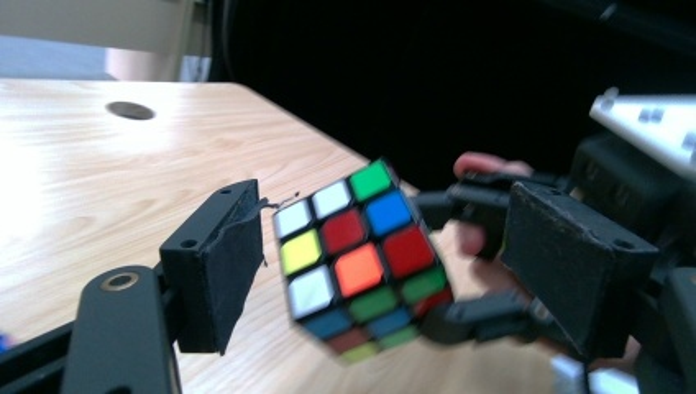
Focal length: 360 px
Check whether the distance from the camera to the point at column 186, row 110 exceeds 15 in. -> Yes.
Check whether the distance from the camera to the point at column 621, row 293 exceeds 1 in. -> Yes.
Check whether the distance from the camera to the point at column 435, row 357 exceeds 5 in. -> Yes.
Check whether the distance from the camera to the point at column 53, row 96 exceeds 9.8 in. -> Yes.
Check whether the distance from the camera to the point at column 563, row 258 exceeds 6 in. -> No.
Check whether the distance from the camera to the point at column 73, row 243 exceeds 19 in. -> No.
